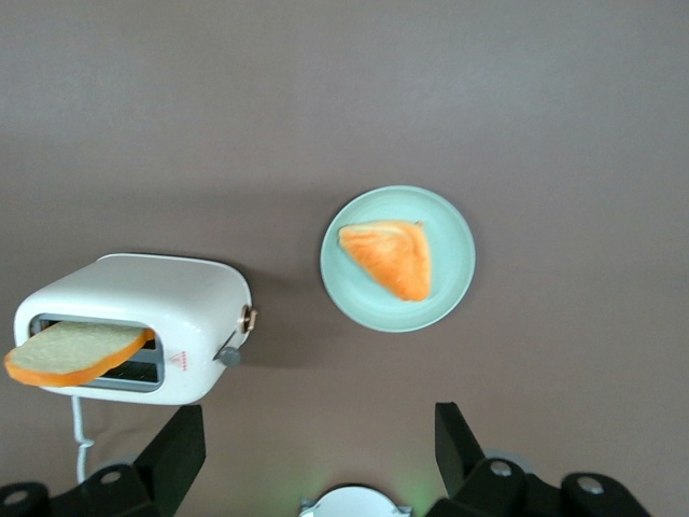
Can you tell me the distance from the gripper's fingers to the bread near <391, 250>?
Roughly 37.6 centimeters
